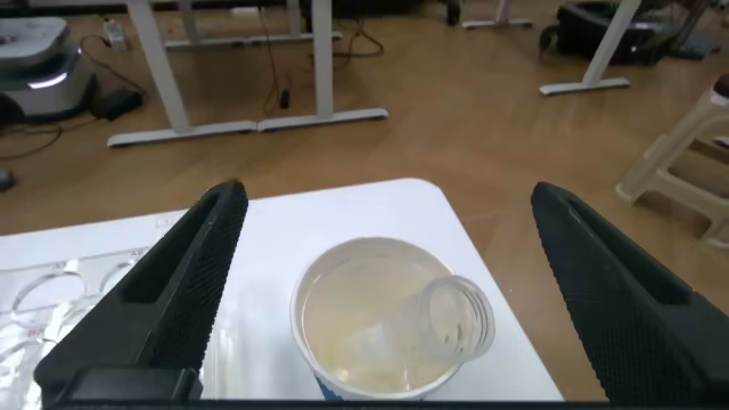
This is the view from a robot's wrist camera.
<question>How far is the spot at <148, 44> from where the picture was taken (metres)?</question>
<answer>1.26</answer>
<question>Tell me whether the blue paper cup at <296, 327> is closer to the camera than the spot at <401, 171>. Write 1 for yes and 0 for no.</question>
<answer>1</answer>
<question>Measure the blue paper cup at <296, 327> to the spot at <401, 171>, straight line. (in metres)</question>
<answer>1.36</answer>
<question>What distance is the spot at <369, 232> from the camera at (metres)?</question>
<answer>0.31</answer>
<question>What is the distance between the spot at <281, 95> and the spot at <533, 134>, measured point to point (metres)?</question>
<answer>1.20</answer>
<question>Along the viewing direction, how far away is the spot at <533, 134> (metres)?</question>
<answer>1.70</answer>
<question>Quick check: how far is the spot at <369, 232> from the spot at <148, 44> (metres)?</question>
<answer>1.35</answer>
